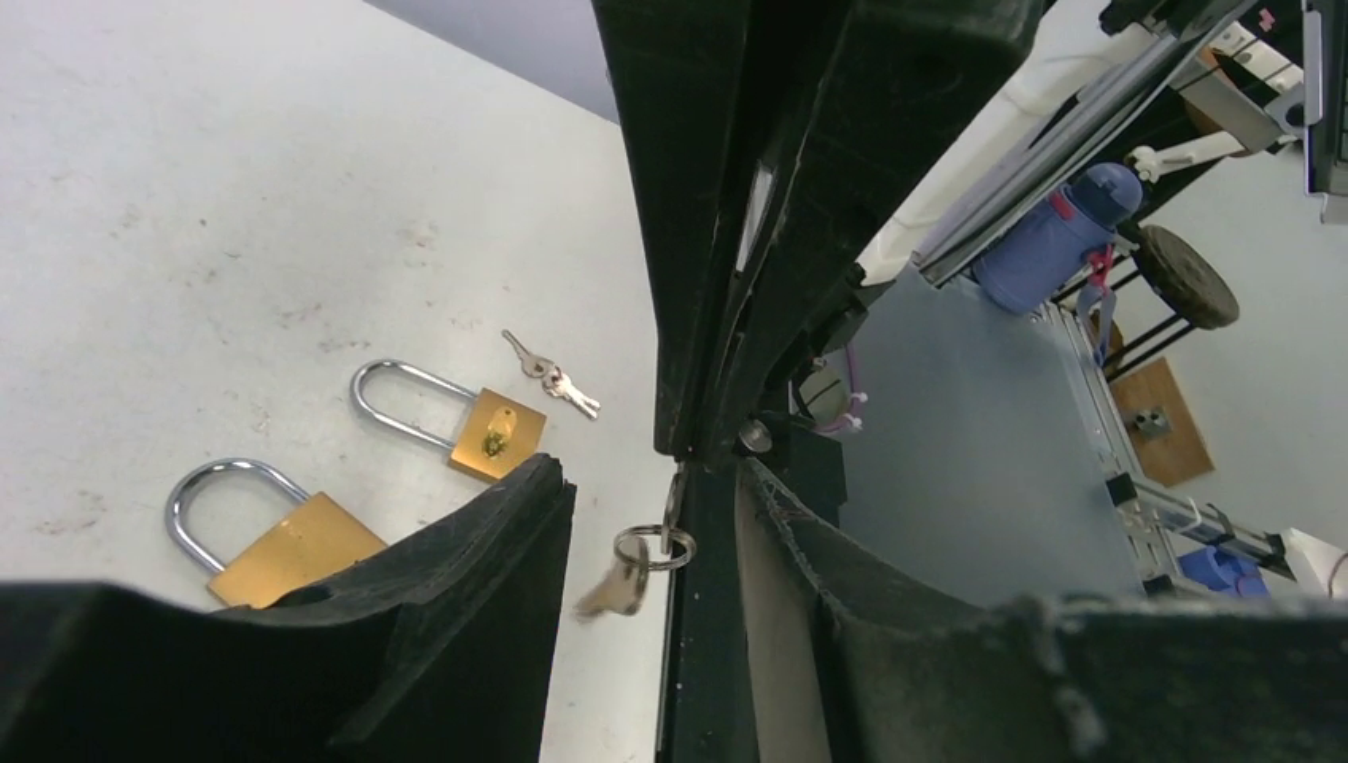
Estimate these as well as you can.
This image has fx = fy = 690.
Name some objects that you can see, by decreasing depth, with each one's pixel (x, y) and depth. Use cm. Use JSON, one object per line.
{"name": "round wooden stool", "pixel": [1196, 294], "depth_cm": 175.2}
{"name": "blue water bottle", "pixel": [1053, 242], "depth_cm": 80.3}
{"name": "brass padlock", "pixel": [499, 433], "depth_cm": 42.5}
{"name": "brass padlock", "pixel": [320, 539], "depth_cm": 34.5}

